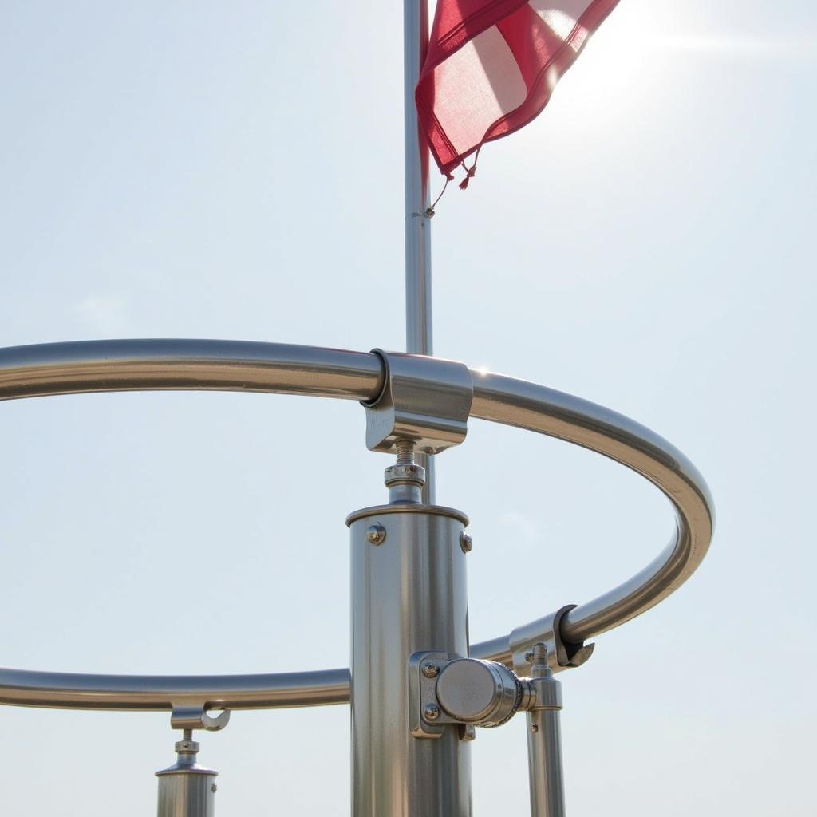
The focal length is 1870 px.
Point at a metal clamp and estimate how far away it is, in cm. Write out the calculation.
Pixel: (464, 692)
Edges: (408, 692), (550, 701)
Apparent span = √((550 - 408)² + (701 - 692)²) = 142 px
Real span ≈ 10.4 cm
Distance = focal length · real span / apparent span = 1870 · 10.4 / 142 = 137.0 cm
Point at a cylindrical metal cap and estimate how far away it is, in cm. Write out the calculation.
Pixel: (479, 692)
Edges: (437, 681), (519, 702)
Apparent span = √((519 - 437)² + (702 - 681)²) = 85 px
Real span ≈ 6.2 cm
Distance = focal length · real span / apparent span = 1870 · 6.2 / 85 = 136.4 cm
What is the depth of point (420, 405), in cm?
141.2
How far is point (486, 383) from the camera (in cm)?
144.3
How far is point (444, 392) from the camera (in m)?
1.416
